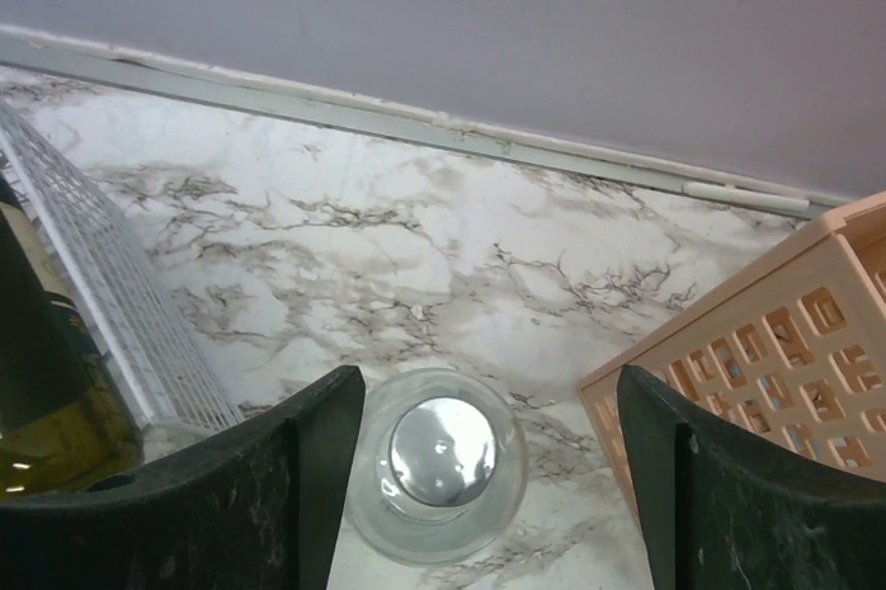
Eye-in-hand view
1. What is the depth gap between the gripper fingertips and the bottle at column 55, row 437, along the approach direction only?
Approx. 1.4cm.
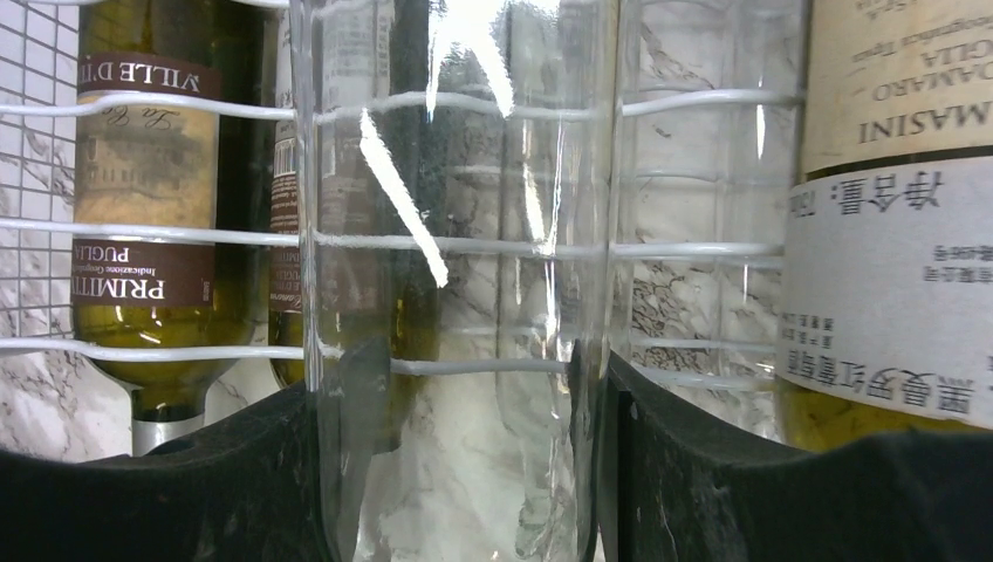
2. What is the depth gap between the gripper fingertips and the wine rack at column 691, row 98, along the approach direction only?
Approx. 15.5cm.
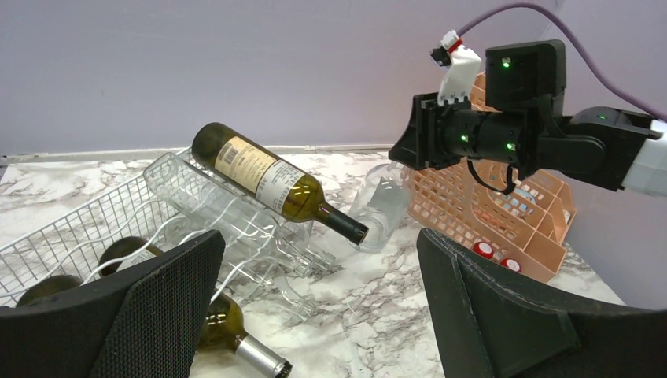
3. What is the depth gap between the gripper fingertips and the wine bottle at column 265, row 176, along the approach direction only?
Approx. 24.5cm.
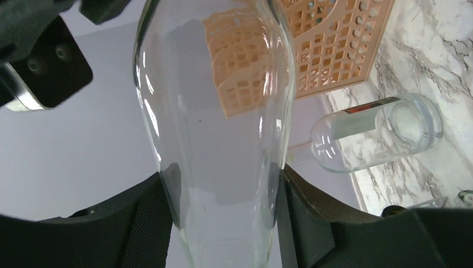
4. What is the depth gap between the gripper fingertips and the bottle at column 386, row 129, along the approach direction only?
Approx. 14.6cm.
